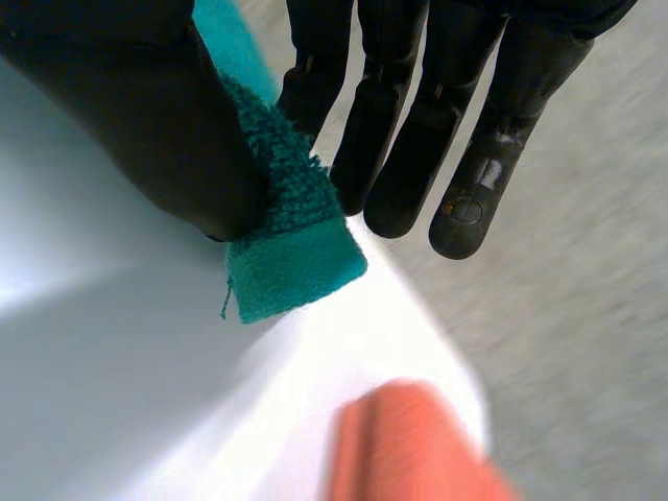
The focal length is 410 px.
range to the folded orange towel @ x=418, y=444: 250mm
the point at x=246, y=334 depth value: 263mm
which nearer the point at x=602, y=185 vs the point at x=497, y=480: the point at x=497, y=480
